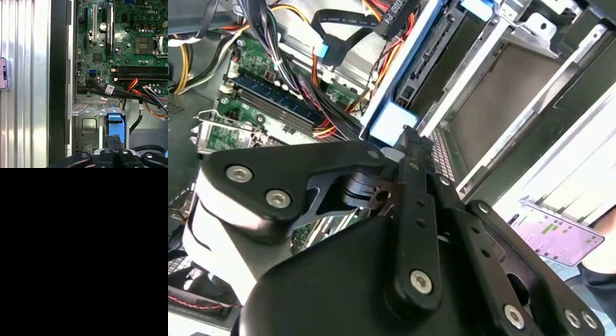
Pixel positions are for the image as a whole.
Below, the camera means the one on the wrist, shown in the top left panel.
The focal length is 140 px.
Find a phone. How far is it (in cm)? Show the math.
Pixel: (0, 73)
Endpoints: (0, 57), (0, 89)
Span in the image = 89 - 57 = 32 px
Real span ≈ 7.7 cm
Depth = focal length * real span / span in the image = 140 * 7.7 / 32 = 33.7 cm
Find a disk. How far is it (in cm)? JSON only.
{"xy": [115, 127], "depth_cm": 18.8}
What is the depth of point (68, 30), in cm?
17.7
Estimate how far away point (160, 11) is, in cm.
33.4
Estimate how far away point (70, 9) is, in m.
0.18
